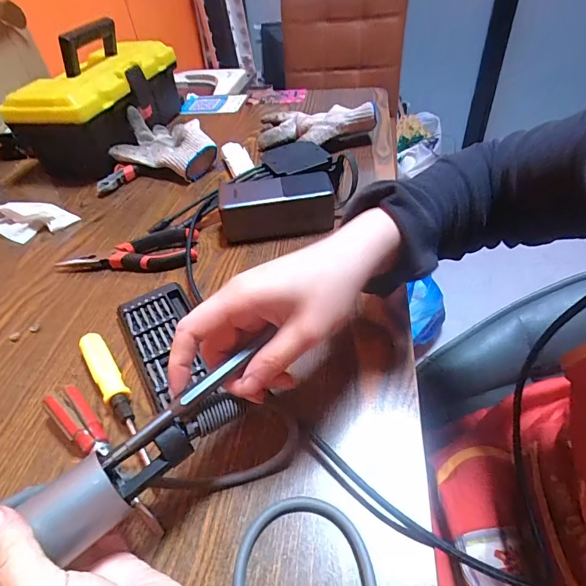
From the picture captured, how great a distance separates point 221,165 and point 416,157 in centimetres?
113.4

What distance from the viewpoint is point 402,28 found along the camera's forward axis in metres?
1.058

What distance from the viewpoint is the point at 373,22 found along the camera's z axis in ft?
3.079

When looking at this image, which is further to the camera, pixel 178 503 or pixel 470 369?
pixel 470 369

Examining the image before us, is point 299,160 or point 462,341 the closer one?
point 299,160

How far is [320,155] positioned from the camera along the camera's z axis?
0.495 meters

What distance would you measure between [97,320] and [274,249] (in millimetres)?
199

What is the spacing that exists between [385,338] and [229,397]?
16.8 cm

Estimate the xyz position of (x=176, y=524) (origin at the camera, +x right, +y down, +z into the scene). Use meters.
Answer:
(-0.075, 0.150, 0.253)

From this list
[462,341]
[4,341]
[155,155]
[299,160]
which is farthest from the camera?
[155,155]

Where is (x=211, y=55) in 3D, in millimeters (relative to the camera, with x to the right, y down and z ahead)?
(-436, -1263, 2085)

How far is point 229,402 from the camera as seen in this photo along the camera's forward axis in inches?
9.32

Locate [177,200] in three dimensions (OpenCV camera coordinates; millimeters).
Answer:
(-159, -127, 536)

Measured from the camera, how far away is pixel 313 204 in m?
0.442

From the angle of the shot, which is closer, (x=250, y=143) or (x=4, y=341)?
(x=4, y=341)

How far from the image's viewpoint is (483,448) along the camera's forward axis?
407 millimetres

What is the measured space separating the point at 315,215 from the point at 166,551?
0.341 m

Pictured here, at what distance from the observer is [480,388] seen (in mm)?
513

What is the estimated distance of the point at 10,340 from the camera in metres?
0.378

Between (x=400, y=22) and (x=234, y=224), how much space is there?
93.0 cm

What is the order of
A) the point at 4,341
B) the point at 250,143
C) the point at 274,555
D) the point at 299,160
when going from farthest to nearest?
the point at 250,143 → the point at 299,160 → the point at 4,341 → the point at 274,555

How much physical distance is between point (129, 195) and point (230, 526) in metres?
0.470

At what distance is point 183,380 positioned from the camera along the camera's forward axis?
221 mm
